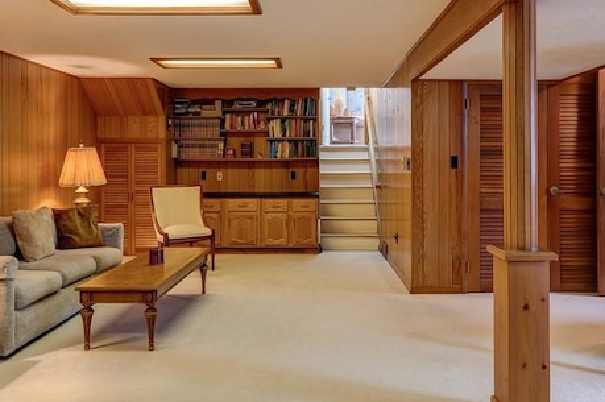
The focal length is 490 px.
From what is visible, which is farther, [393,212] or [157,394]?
[393,212]

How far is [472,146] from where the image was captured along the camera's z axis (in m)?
4.60

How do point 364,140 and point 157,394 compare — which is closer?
point 157,394

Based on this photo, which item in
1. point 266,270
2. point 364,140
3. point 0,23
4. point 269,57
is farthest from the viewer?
point 364,140

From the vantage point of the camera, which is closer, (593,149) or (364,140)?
(593,149)

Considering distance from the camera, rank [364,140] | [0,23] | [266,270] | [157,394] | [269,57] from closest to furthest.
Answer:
[157,394], [0,23], [269,57], [266,270], [364,140]

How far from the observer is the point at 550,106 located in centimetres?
462

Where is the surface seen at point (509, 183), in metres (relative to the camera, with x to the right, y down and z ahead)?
(0.94, -0.08, 2.28)

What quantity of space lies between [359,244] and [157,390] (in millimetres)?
4503

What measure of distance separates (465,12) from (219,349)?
252 cm

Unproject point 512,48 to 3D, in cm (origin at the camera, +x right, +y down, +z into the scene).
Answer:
(95, -70, 224)

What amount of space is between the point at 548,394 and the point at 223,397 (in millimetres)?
1518

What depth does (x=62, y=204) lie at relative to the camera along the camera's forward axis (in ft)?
17.7

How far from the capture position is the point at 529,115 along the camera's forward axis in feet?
7.31

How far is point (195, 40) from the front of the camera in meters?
3.87

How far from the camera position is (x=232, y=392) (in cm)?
259

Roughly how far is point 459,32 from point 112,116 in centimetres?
474

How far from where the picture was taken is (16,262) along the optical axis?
302 cm

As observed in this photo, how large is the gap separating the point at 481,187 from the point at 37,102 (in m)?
4.43

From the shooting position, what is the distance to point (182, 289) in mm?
4690

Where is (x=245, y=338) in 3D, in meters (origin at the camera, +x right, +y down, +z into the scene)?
(-0.39, 0.93, 3.38)

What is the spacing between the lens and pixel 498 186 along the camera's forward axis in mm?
4622

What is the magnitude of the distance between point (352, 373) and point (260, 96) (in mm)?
4618
